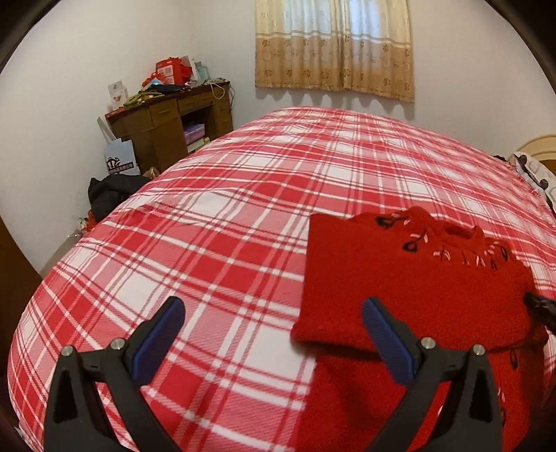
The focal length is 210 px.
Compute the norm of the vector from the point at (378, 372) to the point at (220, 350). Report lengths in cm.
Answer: 13.6 cm.
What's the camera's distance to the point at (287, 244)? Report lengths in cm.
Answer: 24.8 cm.
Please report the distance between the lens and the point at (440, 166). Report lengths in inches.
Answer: 16.9 in.
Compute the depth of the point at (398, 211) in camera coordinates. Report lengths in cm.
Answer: 28.2 cm.
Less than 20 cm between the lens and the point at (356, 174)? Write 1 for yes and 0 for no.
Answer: 0
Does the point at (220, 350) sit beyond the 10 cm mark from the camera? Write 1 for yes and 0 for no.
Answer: 1
